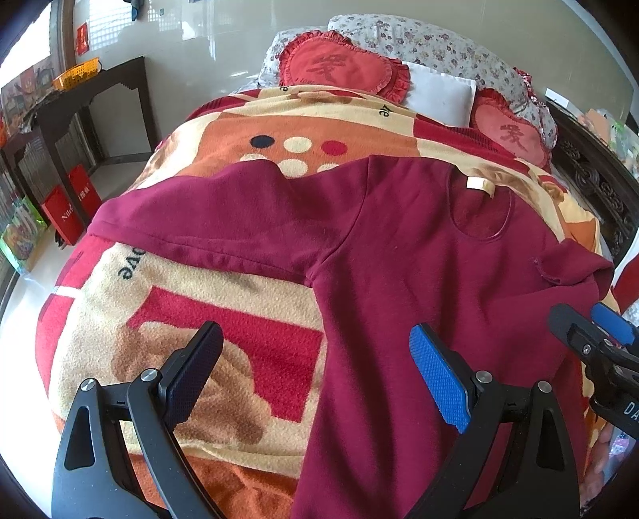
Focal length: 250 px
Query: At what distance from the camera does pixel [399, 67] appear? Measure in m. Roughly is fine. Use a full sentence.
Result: The depth of pixel [399, 67] is 0.58 m.
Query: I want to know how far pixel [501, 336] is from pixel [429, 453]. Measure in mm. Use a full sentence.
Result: In the real scene, pixel [501, 336] and pixel [429, 453] are separated by 116 mm, point to point.
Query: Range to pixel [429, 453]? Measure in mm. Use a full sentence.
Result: Pixel [429, 453] appears at a camera distance of 116 mm.
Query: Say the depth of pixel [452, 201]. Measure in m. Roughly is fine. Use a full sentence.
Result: In this image, the depth of pixel [452, 201] is roughly 0.27 m.
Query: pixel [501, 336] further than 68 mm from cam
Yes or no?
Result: yes
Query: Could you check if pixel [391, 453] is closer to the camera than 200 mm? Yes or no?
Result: yes
